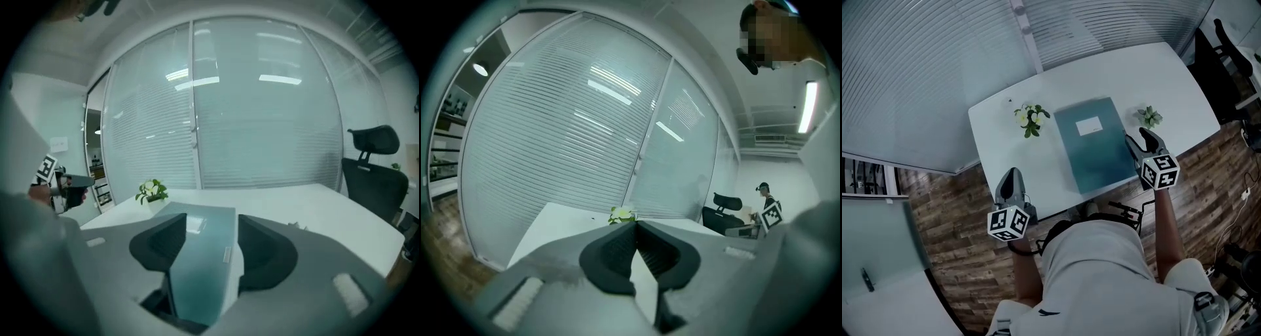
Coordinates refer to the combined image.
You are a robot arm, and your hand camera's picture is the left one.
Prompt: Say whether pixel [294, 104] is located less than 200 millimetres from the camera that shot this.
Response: no

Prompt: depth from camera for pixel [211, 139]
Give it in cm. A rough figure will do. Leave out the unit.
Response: 55

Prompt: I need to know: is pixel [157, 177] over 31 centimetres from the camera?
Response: yes

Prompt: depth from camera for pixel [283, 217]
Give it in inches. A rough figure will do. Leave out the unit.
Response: 11

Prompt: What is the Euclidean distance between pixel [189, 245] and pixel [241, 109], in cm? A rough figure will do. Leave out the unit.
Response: 61

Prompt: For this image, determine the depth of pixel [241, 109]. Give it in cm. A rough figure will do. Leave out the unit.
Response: 49

